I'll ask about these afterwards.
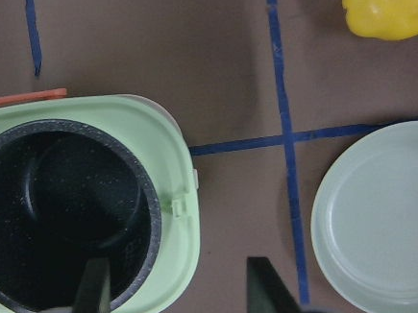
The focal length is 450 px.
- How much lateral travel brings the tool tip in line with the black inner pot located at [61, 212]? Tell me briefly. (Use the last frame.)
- Best guess: 3.6 inches to the left.
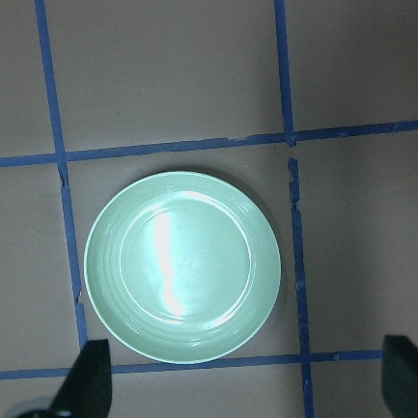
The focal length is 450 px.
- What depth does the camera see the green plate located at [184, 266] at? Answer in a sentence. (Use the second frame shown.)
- That's 18.9 inches.
